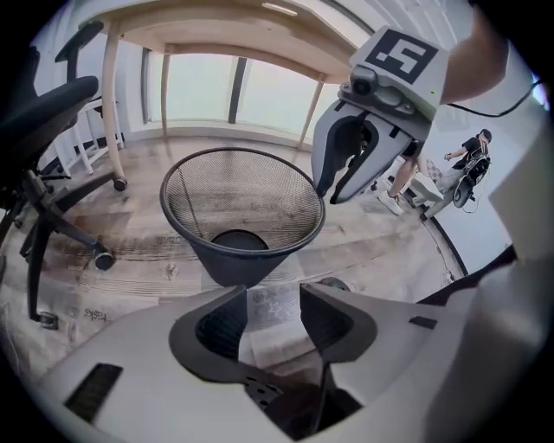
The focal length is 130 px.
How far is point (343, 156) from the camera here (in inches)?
5.86

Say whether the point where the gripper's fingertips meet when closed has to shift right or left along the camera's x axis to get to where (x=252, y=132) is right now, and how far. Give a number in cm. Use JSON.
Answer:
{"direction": "left", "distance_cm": 20.3}

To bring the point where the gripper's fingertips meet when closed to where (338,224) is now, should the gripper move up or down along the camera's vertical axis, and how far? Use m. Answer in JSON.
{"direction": "up", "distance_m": 0.042}

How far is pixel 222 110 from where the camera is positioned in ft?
3.391

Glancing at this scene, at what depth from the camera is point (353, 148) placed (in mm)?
146

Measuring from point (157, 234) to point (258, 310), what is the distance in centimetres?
39.7

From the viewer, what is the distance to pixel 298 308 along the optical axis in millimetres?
329

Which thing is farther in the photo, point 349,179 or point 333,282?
point 333,282

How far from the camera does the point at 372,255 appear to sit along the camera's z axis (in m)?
0.544

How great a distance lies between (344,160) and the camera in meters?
0.153

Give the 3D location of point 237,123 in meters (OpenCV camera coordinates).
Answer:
(-0.382, -1.042, 1.155)

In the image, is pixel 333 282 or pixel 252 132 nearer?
pixel 333 282

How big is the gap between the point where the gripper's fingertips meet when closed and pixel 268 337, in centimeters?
28.2

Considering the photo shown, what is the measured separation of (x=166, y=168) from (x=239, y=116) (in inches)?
39.95

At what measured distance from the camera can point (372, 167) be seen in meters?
0.101

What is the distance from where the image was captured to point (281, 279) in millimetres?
374

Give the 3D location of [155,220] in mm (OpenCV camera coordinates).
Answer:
(-423, -7, 372)

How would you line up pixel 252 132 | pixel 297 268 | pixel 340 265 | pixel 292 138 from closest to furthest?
pixel 297 268
pixel 340 265
pixel 252 132
pixel 292 138

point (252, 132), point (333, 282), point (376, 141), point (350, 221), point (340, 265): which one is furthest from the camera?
point (252, 132)

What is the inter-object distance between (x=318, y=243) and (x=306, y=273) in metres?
0.148

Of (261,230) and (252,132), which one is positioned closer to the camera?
(261,230)

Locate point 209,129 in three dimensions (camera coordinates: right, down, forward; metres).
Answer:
(-0.554, -0.794, 0.909)

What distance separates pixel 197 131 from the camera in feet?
2.915

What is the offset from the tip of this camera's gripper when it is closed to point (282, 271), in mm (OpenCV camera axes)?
(19, 100, 283)

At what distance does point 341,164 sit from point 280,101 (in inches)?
59.58

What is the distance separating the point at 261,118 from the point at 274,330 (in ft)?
5.509

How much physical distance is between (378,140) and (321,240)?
462 millimetres
